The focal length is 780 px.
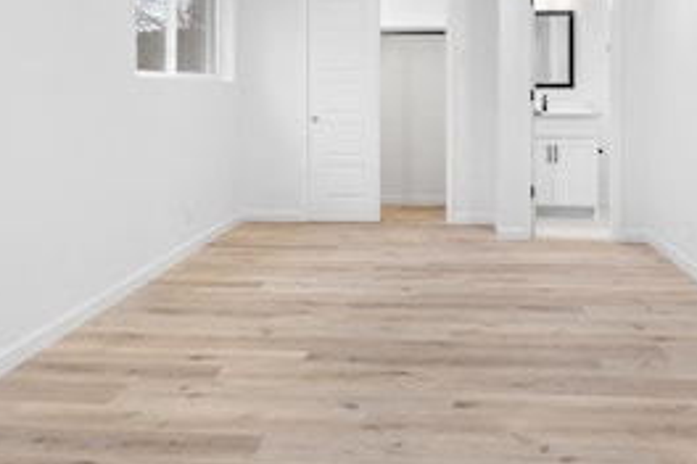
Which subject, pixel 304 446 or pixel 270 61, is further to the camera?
pixel 270 61

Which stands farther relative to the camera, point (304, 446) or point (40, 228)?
point (40, 228)

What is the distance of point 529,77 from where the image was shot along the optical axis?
5705 mm

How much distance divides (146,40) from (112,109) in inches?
37.0

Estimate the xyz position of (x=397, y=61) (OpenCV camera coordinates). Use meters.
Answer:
(0.50, -1.75, 7.73)

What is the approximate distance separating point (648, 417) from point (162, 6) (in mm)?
3892

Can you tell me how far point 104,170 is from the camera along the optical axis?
4048 millimetres

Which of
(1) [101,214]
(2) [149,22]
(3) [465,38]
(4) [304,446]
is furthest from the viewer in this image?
(3) [465,38]

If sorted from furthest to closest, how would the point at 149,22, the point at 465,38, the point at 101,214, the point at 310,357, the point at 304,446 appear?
the point at 465,38
the point at 149,22
the point at 101,214
the point at 310,357
the point at 304,446

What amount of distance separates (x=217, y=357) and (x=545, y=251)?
2828mm

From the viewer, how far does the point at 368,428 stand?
270 centimetres

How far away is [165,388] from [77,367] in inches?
18.6

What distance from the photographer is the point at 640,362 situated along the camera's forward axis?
10.6ft

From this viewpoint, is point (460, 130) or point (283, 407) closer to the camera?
point (283, 407)

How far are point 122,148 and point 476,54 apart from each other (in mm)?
3301

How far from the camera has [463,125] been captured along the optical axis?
21.4ft

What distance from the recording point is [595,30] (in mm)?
7207

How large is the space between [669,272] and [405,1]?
13.2ft

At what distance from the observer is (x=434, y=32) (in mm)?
7560

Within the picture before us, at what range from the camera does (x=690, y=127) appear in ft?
15.3

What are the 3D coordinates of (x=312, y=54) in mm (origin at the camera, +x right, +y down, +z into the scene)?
(-308, -1576, 6704)

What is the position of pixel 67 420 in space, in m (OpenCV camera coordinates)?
(-0.93, 0.61, 2.84)

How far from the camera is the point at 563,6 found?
7.19 m
